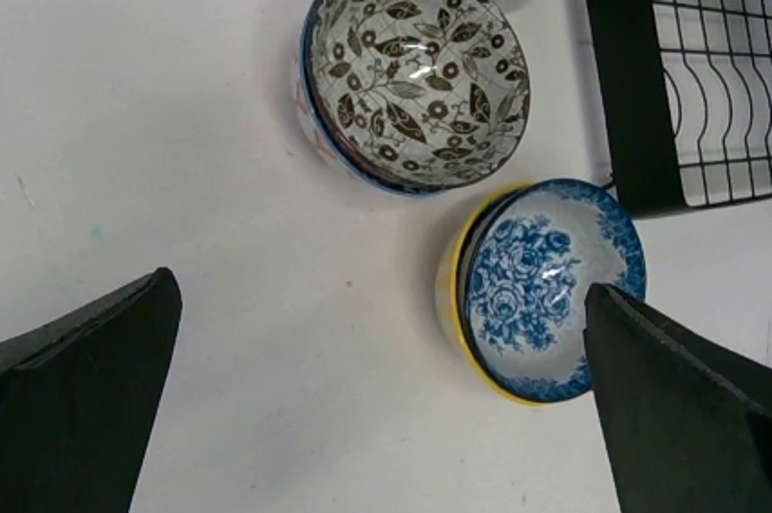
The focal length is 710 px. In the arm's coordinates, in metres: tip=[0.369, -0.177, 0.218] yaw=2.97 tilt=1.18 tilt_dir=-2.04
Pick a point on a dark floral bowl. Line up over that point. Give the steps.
Dark floral bowl: pixel (420, 83)
Going straight down, the gripper lands at: (131, 325)
Gap right in the image ≈ 0.131 m
Gap up in the image ≈ 0.133 m
Image right, in the arm's axes = (cos(yaw), sin(yaw)) = (cos(2.97), sin(2.97)) = (-0.985, 0.171)
Image up, in the arm's axes = (-sin(yaw), cos(yaw)) = (-0.171, -0.985)
Move = gap right × image right + gap up × image up = 0.131 × (-0.985, 0.171) + 0.133 × (-0.171, -0.985) = (-0.152, -0.109) m
Target = tip + move = (0.369, -0.177) + (-0.152, -0.109) = (0.217, -0.286) m
Length of the move = √((-0.152)² + (-0.109)²) = 0.187 m
Lined up before the move (within 0.02 m)? 0.187 ≥ 0.02, so no
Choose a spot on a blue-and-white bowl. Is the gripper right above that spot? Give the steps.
Blue-and-white bowl: pixel (561, 241)
Going straight down, the gripper lands at: (131, 325)
Gap right in the image ≈ 0.230 m
Gap up in the image ≈ 0.056 m
Image right, in the arm's axes = (cos(yaw), sin(yaw)) = (cos(2.97), sin(2.97)) = (-0.985, 0.171)
Image up, in the arm's axes = (-sin(yaw), cos(yaw)) = (-0.171, -0.985)
Move = gap right × image right + gap up × image up = 0.230 × (-0.985, 0.171) + 0.056 × (-0.171, -0.985) = (-0.236, -0.016) m
Target = tip + move = (0.369, -0.177) + (-0.236, -0.016) = (0.133, -0.193) m
Length of the move = √((-0.236)² + (-0.016)²) = 0.237 m
Lined up (within 0.02 m)? 0.237 ≥ 0.02, so no
